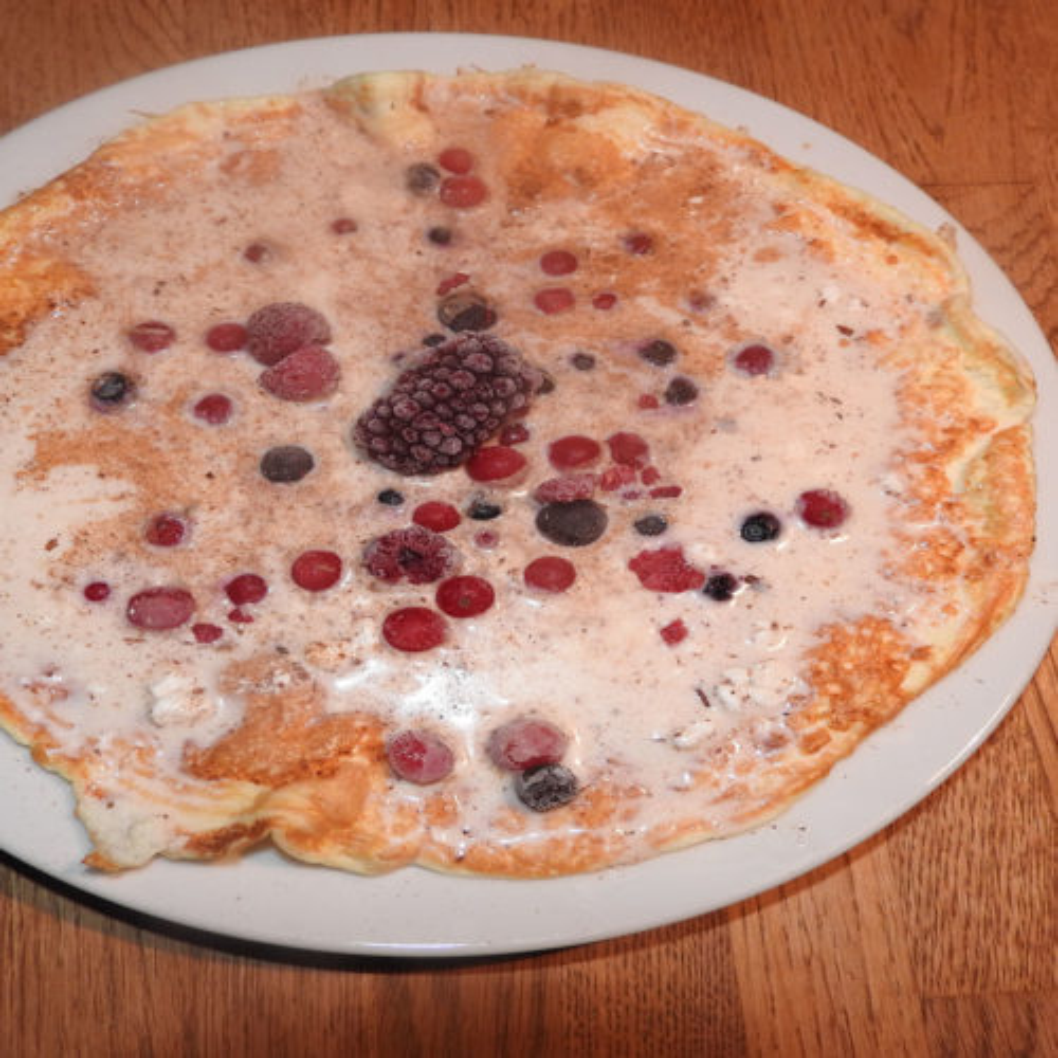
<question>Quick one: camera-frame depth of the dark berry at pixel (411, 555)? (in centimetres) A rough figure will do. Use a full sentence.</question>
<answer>The dark berry at pixel (411, 555) appears at a camera distance of 47 cm.</answer>
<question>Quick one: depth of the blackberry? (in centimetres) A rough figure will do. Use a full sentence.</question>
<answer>The blackberry appears at a camera distance of 47 cm.</answer>
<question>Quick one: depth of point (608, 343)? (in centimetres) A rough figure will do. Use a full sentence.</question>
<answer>Point (608, 343) appears at a camera distance of 51 cm.</answer>
